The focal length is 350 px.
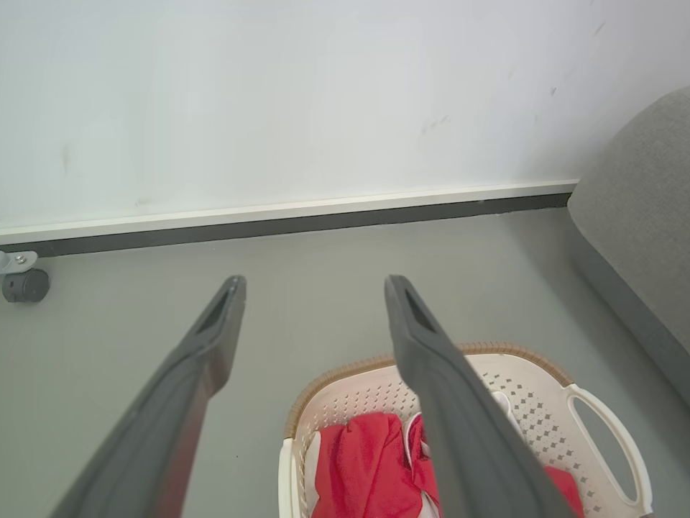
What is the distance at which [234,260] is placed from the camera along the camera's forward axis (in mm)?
601

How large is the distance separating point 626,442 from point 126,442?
16.11 inches

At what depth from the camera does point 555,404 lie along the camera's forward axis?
37.9 centimetres

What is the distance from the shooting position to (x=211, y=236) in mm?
620

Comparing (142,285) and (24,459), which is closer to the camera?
(24,459)

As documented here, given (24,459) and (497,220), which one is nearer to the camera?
(24,459)

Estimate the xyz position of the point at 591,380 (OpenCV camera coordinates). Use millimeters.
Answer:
(357, 177, 519)

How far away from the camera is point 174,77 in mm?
435

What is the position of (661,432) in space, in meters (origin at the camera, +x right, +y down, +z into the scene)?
(0.432, 0.235, 0.478)

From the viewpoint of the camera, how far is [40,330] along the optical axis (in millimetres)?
470

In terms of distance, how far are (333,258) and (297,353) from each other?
19.4cm

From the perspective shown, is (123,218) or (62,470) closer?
(62,470)

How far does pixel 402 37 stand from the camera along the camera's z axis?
473 millimetres

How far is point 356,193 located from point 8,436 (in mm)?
613

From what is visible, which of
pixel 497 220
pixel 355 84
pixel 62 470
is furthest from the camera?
pixel 497 220

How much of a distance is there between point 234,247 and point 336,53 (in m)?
0.348

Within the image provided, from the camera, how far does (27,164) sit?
0.456 metres

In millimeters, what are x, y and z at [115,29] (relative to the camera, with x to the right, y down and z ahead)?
(-268, -270, 384)

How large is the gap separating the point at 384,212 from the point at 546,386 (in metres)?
0.398

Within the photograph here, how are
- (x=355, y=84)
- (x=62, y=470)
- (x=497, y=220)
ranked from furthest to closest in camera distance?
(x=497, y=220) > (x=355, y=84) > (x=62, y=470)

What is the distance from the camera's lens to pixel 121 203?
53.8 cm

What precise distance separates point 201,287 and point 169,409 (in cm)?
53.3

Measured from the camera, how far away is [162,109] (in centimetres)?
45.7
